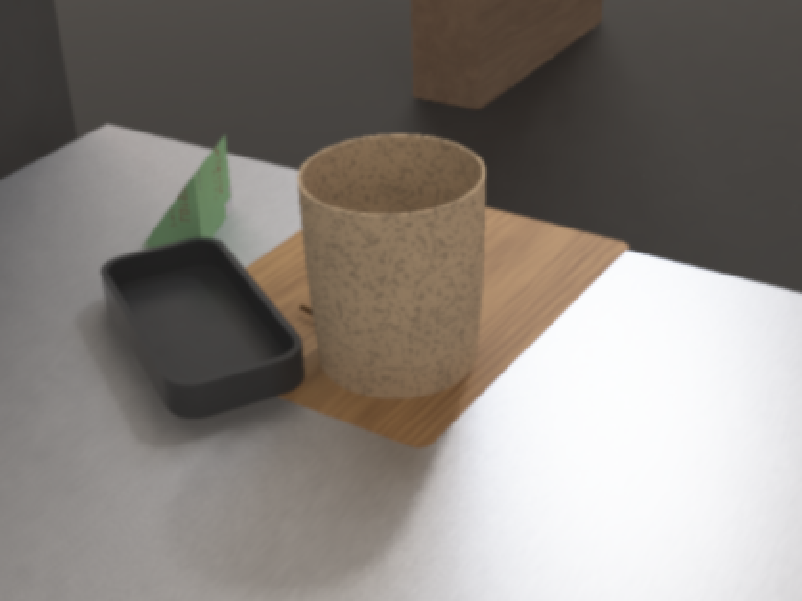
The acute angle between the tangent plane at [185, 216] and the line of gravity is 0°.
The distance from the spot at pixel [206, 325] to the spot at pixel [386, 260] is 22.0 centimetres.
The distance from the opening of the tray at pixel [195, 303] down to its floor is 2.4 centimetres.
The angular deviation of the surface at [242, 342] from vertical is 90°.
